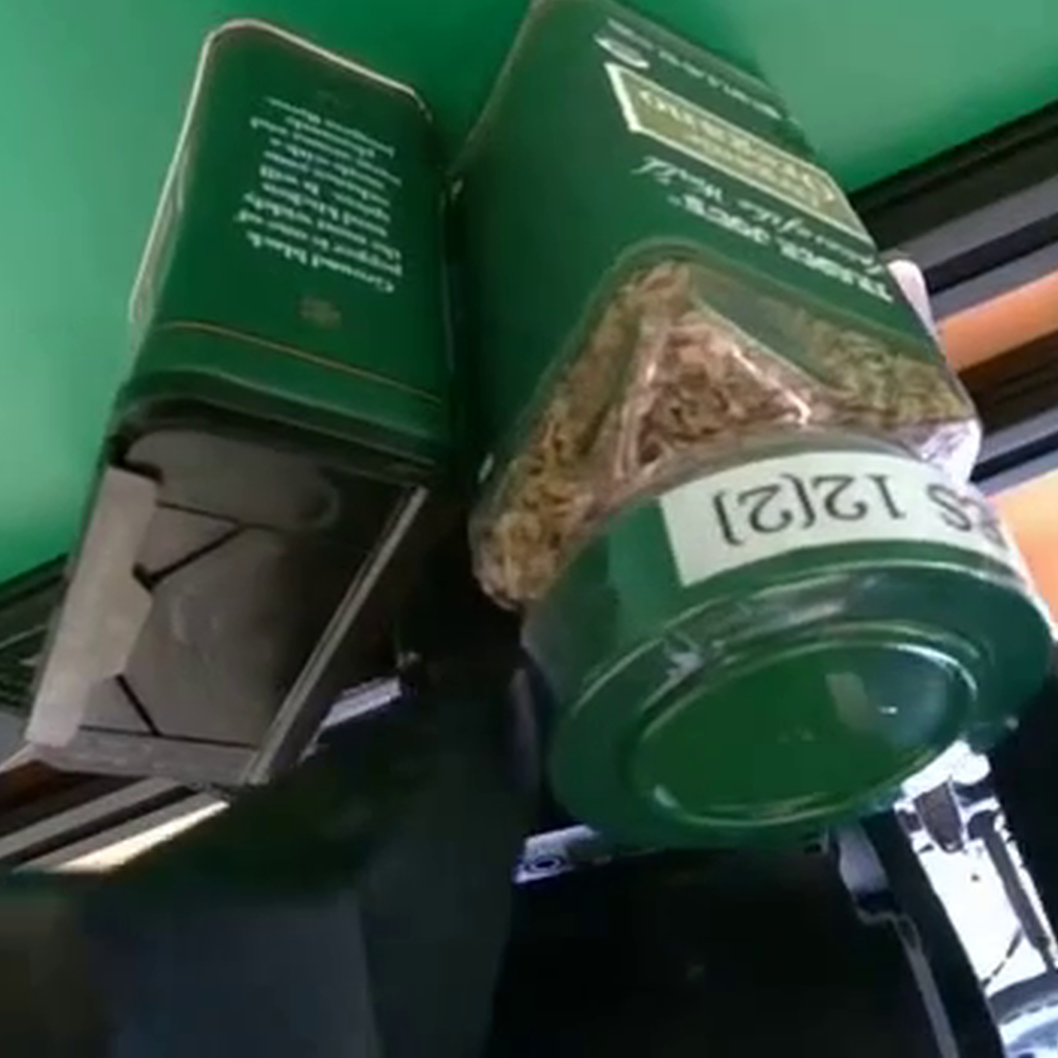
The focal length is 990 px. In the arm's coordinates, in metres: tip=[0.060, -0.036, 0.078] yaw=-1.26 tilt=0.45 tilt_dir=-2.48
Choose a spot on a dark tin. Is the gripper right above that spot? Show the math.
Dark tin: pixel (264, 394)
Spot straight below the gripper: (624, 239)
Error right in the image: about -0.046 m
Error up in the image: about 0.031 m (measured in the arm's xy plane; from this camera angle, the point appears below the landing spot)
Image right, in the arm's axes = (cos(yaw), sin(yaw)) = (cos(-1.26), sin(-1.26)) = (0.306, -0.952)
Image up, in the arm's axes = (-sin(yaw), cos(yaw)) = (0.952, 0.306)
Move = error right * image right + error up * image up = -0.046 * (0.306, -0.952) + 0.031 * (0.952, 0.306) = (0.015, 0.053) m
Goal = tip + move = (0.060, -0.036) + (0.015, 0.053) = (0.075, 0.017) m
Distance to move = sqrt(0.015^2 + 0.053^2) = 0.055 m
Lined up (within 0.02 m)? 0.055 >= 0.02, so no
